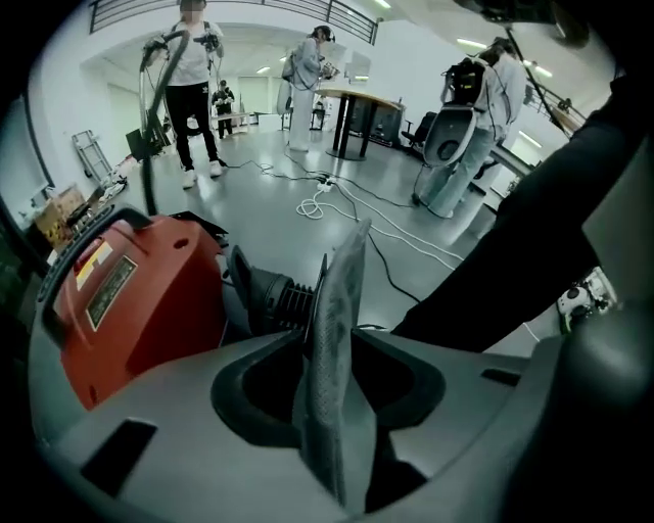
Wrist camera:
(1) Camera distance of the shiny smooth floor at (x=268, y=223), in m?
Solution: 0.782 meters
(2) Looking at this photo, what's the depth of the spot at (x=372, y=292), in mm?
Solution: 595 millimeters
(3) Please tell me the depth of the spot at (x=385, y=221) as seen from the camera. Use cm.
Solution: 94.1 centimeters
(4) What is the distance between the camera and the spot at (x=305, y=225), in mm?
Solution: 805 millimeters
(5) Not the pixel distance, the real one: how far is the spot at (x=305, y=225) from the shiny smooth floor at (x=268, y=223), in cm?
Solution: 19.8 centimeters
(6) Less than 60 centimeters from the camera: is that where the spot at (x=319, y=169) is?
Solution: no
